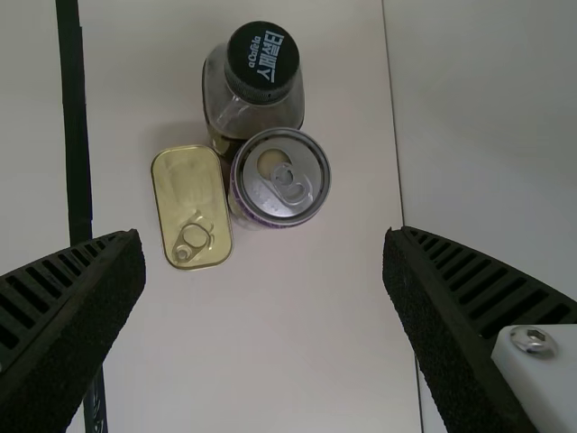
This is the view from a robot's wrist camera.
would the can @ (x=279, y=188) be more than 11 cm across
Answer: no
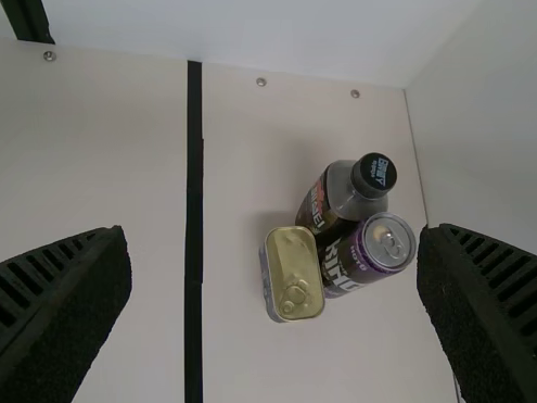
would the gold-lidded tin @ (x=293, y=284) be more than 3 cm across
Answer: yes
